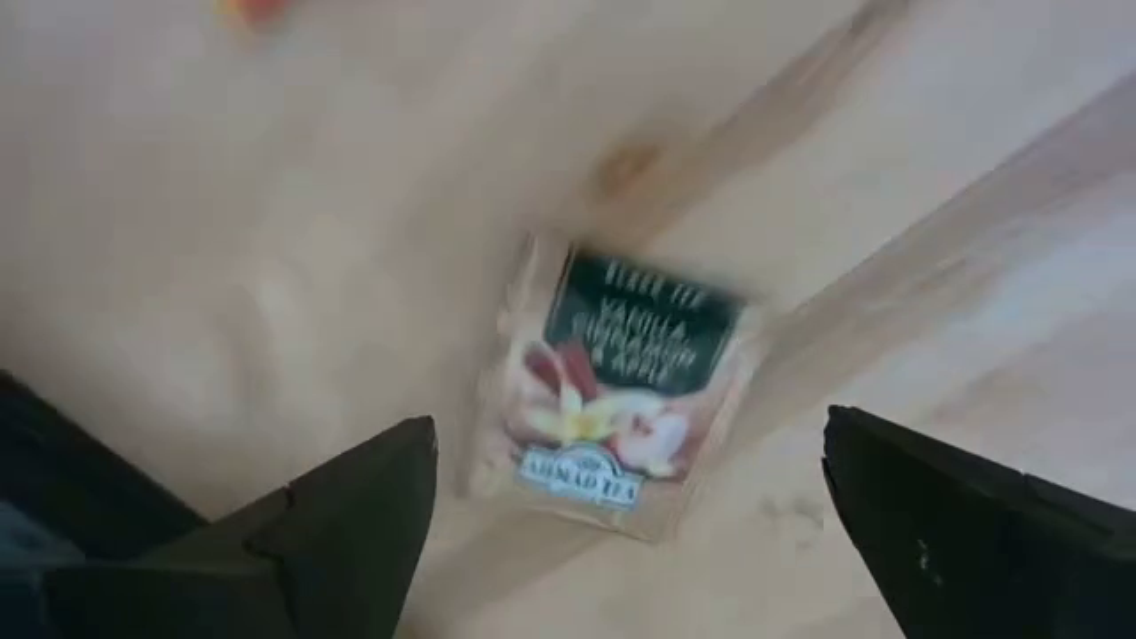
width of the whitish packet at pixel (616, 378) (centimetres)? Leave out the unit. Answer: 6.8
